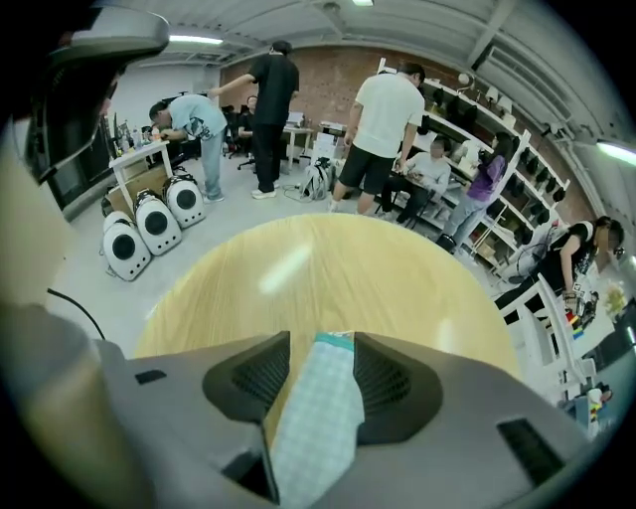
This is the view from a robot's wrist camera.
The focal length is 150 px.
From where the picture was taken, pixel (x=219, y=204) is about 5.0 feet away.
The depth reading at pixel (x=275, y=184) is 6.7 feet.
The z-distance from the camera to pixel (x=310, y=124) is 8.0 feet.
